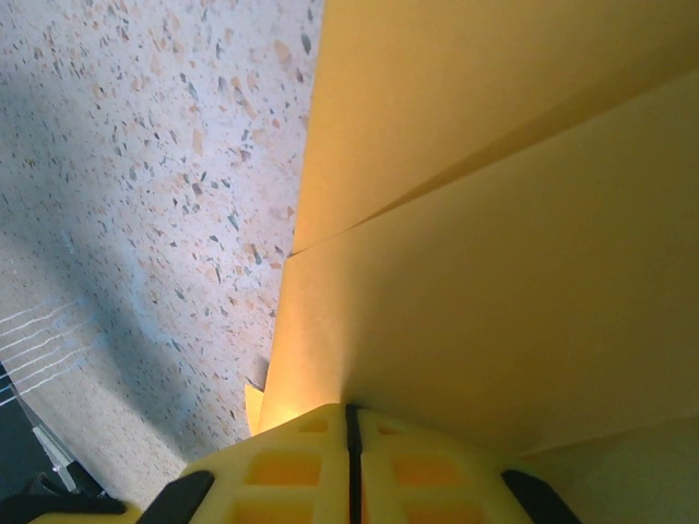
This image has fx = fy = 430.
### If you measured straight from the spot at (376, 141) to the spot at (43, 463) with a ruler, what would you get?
roughly 68.5 centimeters

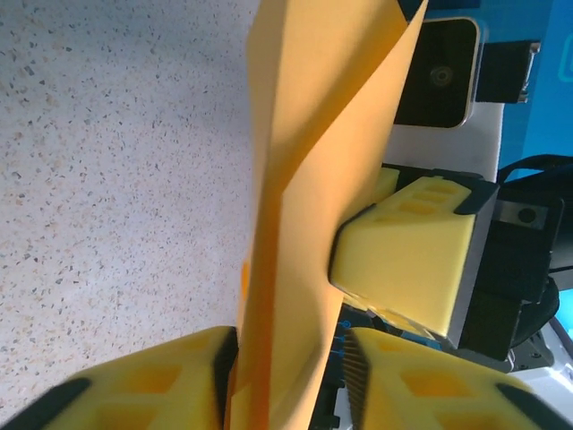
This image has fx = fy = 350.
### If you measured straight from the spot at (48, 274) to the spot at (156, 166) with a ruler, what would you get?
roughly 11.3 centimeters

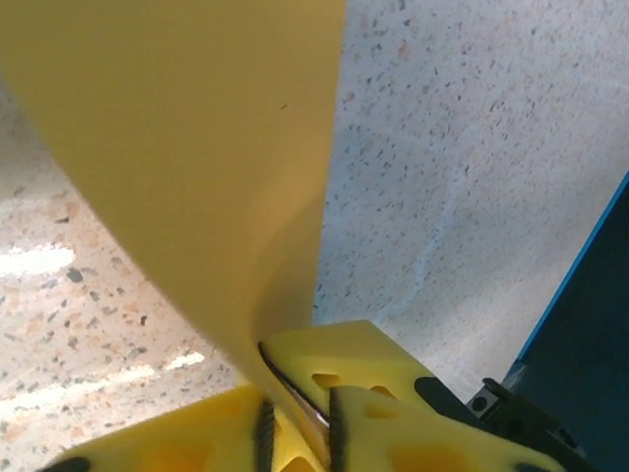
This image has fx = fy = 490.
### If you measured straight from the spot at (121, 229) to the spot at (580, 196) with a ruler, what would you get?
roughly 43.2 centimeters

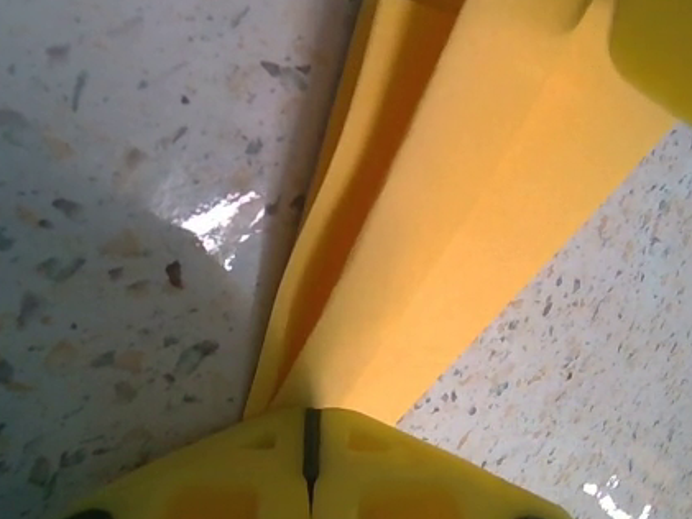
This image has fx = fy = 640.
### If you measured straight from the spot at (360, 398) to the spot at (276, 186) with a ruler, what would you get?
roughly 4.0 centimeters

